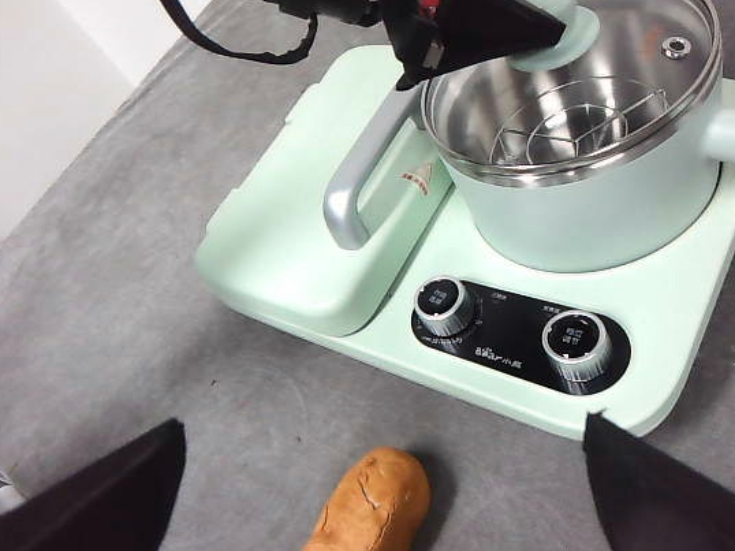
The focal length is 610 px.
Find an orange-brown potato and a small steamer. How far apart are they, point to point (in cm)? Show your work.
Orange-brown potato: pixel (362, 524), depth: about 34.4 cm
Small steamer: pixel (578, 215), depth: about 32.2 cm
Offset across the image: about 20.4 cm
Depth offset = 34.4 - 32.2 = 2.2 cm
Straight-line distance = sqrt(offset across the image^2 + depth offset^2) = sqrt(20.4^2 + 2.2^2) = 20.5 cm
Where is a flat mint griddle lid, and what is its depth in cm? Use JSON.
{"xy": [306, 237], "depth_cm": 43.6}
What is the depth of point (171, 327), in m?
0.58
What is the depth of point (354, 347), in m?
0.41
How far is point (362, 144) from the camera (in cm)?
40.8
